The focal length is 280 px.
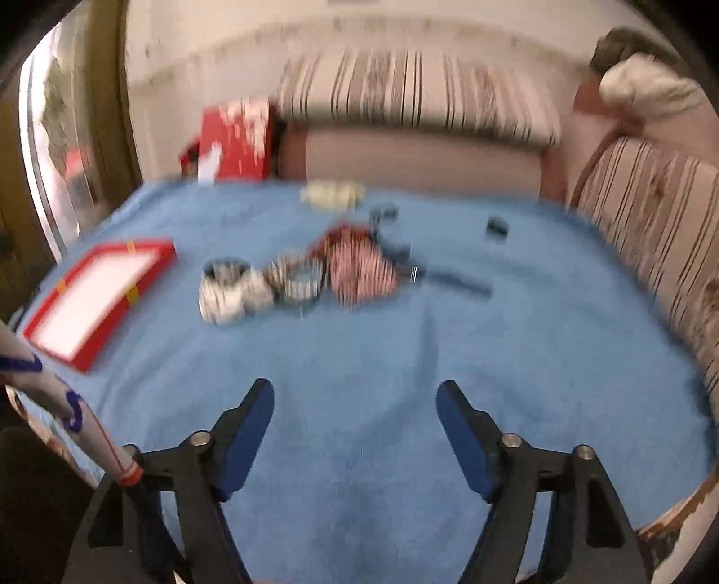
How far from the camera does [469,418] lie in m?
0.083

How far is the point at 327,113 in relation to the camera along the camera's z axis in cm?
53.6

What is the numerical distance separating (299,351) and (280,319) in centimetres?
5.1

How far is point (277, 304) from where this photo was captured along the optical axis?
29.8 centimetres

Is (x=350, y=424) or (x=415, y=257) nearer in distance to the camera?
(x=350, y=424)

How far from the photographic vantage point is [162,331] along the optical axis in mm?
257

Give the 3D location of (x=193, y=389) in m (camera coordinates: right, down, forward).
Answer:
(-0.146, 0.071, 0.209)

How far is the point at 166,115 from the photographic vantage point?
764 millimetres

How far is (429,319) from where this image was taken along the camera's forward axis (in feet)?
0.935

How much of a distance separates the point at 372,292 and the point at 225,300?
15.4 cm

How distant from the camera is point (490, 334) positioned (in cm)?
26.8

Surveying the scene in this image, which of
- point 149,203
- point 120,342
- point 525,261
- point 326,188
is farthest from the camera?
point 149,203

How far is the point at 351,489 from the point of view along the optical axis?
157 mm

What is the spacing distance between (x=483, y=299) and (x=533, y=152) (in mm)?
534

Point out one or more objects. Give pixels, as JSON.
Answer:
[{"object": "red box", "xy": [99, 296]}]

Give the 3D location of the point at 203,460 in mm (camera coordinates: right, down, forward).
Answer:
(-44, 44, 62)

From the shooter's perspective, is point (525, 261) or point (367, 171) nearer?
point (525, 261)

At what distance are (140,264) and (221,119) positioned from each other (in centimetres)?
47.9
